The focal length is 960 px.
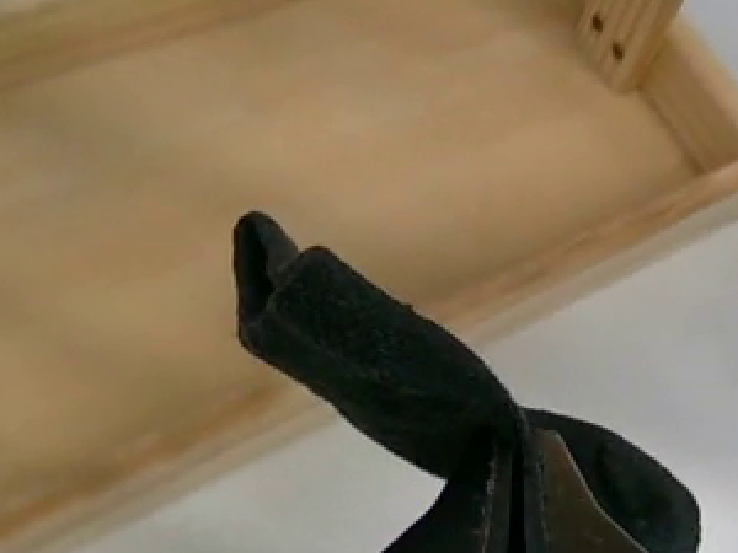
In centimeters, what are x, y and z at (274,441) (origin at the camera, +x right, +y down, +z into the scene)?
(-3.9, 7.1, 41.8)

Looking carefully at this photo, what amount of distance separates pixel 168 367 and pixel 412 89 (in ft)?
0.65

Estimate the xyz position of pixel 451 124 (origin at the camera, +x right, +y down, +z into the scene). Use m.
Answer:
(0.045, -0.081, 0.518)

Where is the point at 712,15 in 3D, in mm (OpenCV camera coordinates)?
(214, -164, 582)

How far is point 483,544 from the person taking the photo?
0.10m

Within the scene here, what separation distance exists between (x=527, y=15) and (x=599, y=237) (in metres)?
0.17

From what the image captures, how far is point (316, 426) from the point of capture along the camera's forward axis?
1.420ft

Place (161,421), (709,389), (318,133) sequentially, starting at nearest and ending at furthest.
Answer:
1. (161,421)
2. (709,389)
3. (318,133)

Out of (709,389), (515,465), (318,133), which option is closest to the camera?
(515,465)

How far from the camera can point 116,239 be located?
1.539 ft

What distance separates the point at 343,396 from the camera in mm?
137

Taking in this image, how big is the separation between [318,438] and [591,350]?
141 mm

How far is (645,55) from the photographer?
0.51 metres

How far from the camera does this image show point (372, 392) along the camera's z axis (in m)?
0.14

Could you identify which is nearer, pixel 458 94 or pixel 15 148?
pixel 15 148

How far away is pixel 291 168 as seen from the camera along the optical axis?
49.5cm

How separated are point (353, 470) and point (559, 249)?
0.455 ft

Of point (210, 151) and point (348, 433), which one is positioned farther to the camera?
point (210, 151)

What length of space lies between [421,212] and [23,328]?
0.19m

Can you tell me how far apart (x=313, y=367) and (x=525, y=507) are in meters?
0.04

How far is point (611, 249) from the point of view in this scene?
0.45m

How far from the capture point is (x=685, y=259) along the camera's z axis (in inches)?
19.59

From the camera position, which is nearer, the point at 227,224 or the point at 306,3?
the point at 227,224
